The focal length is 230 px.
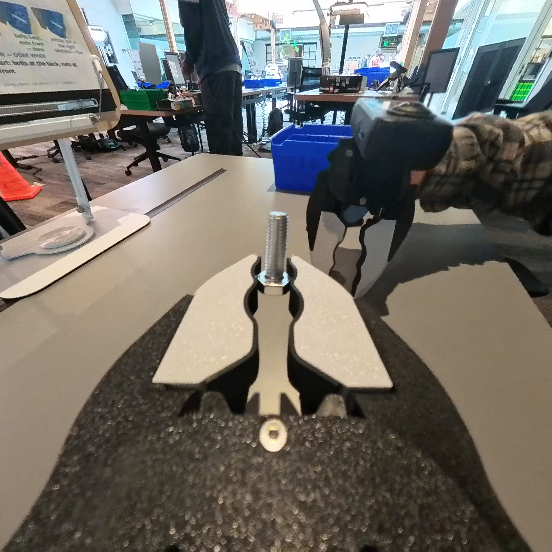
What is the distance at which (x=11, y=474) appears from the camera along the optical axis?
15.6 centimetres

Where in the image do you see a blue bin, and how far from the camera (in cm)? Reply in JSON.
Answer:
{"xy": [301, 155], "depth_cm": 47.7}

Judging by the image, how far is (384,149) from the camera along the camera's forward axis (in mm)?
131

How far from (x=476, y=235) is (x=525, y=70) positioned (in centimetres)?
489.9

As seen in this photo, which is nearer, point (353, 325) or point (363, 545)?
point (363, 545)

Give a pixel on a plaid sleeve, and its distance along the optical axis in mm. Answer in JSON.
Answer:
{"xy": [492, 167], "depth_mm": 271}

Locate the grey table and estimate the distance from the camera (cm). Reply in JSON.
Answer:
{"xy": [149, 298], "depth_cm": 27.9}

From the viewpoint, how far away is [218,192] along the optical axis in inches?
20.80

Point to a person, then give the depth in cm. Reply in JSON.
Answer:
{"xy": [215, 74], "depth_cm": 162.5}

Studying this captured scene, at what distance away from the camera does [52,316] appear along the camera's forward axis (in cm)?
26.0

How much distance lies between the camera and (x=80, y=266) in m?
0.325

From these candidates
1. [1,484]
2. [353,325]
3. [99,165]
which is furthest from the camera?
[99,165]

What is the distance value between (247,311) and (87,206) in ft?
1.570

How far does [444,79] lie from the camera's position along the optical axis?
2.160 meters

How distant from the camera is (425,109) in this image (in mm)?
128

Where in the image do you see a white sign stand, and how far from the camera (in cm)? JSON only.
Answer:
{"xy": [74, 236], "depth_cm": 36.5}

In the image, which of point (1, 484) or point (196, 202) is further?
point (196, 202)

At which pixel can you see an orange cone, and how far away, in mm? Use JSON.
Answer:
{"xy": [15, 179], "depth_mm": 2255}

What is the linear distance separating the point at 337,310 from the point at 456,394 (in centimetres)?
18.6

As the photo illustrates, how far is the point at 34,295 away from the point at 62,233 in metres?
0.138

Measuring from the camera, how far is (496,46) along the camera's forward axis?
1145mm

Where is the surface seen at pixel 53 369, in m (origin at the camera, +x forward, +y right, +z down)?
(0.213, -0.204, 0.085)

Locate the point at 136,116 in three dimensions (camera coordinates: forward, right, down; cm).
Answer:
(203.9, -122.4, -140.1)
